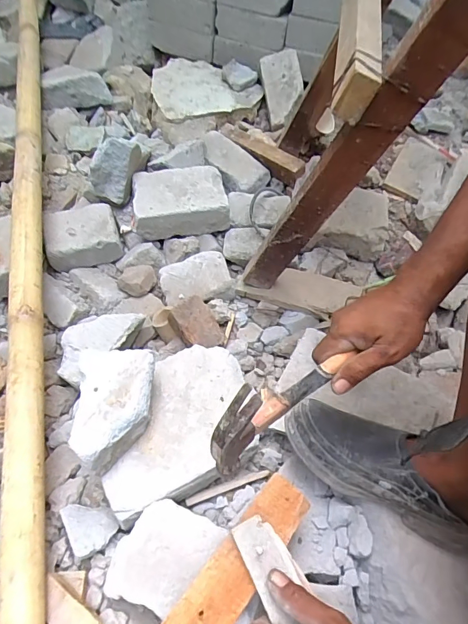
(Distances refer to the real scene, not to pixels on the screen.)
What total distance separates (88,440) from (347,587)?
367 mm

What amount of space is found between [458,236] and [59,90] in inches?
43.04

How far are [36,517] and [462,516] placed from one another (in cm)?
53.2

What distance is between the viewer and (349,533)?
0.536 meters

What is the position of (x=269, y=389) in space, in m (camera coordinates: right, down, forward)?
(0.065, 0.142, 0.749)

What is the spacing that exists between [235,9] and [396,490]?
131.3 centimetres

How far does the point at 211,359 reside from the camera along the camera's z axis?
685 mm

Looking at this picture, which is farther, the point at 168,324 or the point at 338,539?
the point at 168,324

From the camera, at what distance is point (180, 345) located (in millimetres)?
775

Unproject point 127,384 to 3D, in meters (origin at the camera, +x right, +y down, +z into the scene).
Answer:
(-0.148, 0.101, 0.567)

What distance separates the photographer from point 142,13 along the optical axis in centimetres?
130.0

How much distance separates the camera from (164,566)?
49.1 centimetres

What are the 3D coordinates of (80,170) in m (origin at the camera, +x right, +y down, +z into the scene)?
(-0.384, -0.354, 1.022)

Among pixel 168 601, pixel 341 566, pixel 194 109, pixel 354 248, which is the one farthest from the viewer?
pixel 194 109

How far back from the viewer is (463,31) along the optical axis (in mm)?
401

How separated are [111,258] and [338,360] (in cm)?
62.0

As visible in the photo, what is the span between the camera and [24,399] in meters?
0.585

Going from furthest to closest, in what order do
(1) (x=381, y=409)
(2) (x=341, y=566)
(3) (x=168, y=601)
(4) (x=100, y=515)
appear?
(1) (x=381, y=409) → (4) (x=100, y=515) → (2) (x=341, y=566) → (3) (x=168, y=601)

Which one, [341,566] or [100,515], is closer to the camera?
[341,566]

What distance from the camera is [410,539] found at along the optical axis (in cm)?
51.9

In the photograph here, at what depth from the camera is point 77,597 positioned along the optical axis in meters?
0.500

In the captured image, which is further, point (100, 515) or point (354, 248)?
point (354, 248)

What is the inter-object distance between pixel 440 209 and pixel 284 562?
2.592 feet
